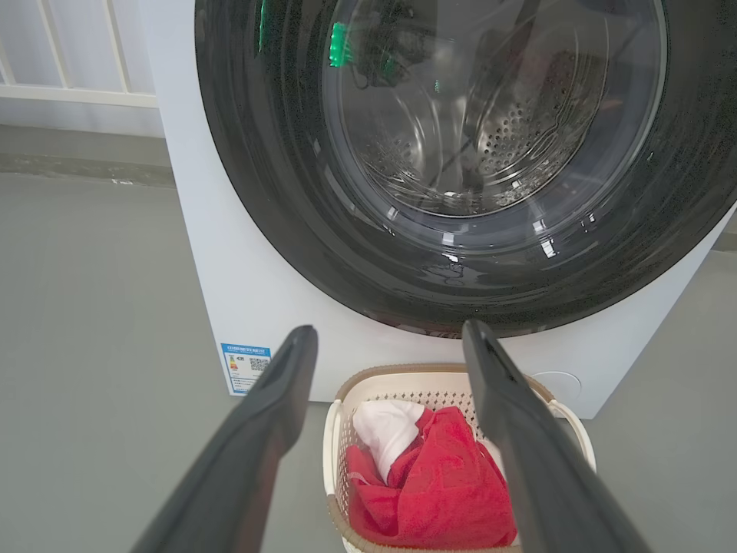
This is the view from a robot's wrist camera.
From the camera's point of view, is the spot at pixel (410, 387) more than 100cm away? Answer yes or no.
No.
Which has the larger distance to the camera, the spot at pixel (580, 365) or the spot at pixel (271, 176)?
The spot at pixel (580, 365).
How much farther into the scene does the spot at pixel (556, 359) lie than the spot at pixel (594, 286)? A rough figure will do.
12cm.
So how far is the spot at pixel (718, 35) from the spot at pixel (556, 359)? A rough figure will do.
38cm.
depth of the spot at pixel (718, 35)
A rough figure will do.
24cm.
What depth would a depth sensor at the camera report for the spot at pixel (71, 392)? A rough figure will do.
55cm.
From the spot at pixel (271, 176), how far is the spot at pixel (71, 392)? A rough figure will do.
47cm.
